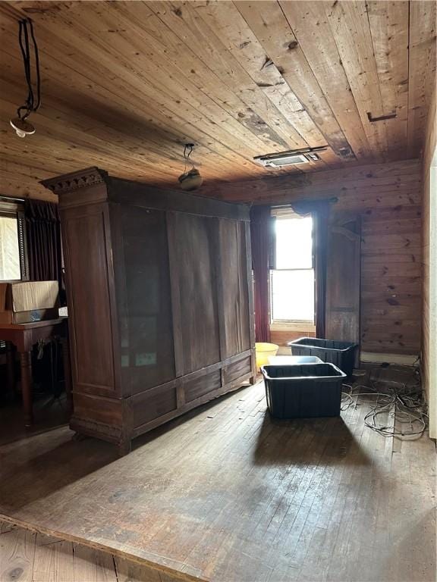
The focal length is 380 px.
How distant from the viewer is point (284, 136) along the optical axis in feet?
11.3

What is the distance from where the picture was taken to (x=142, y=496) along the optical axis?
2.20m

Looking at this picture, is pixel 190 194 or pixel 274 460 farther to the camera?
pixel 190 194

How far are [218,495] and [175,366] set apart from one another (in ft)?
3.94

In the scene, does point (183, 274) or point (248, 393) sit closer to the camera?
point (183, 274)

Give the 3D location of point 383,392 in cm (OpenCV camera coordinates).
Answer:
(163, 101, 375)

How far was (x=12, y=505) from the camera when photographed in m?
2.16

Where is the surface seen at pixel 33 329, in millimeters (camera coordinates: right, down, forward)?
(-1502, 310, 3074)

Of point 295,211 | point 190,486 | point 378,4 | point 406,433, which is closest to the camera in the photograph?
point 378,4

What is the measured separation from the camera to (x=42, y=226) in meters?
4.92

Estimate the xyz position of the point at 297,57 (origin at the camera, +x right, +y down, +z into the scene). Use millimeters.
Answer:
(440, -1307, 2127)

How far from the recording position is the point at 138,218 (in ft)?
9.47

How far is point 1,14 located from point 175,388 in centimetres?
261

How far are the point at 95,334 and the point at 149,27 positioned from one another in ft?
6.50

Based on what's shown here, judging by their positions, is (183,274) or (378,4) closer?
(378,4)

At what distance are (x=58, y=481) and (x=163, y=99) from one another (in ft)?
8.50

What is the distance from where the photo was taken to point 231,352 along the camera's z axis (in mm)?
3895

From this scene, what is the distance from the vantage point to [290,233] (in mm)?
5293

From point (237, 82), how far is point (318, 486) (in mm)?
2505

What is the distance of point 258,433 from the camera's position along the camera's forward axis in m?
2.99

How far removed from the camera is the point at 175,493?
222cm

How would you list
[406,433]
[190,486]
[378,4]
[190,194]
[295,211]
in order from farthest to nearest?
[295,211]
[190,194]
[406,433]
[190,486]
[378,4]

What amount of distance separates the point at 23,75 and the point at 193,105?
1075mm
